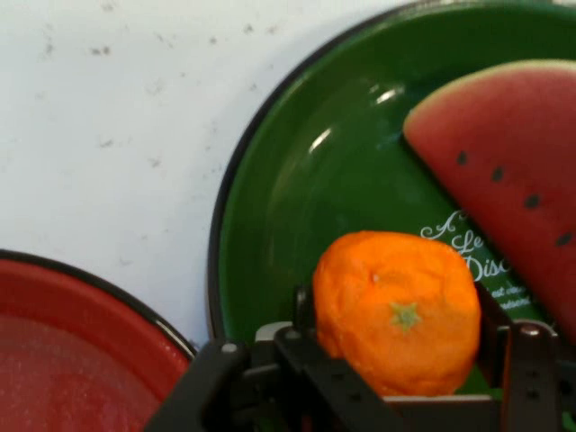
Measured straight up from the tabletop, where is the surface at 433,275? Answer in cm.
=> 5.1 centimeters
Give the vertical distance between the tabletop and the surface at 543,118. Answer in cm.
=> 3.8 centimeters
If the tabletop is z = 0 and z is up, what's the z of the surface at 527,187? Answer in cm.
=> 2.4 centimeters
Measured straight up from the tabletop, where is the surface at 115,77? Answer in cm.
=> 0.0 centimeters
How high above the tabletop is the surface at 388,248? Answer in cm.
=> 4.4 centimeters
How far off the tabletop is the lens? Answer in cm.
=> 23.1 centimeters
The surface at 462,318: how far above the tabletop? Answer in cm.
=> 5.8 centimeters
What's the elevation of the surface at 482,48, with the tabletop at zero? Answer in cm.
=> 1.5 centimeters
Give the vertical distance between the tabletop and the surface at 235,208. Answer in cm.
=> 2.3 centimeters
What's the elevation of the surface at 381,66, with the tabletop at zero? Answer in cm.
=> 1.5 centimeters
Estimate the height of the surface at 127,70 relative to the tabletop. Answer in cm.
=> 0.0 centimeters
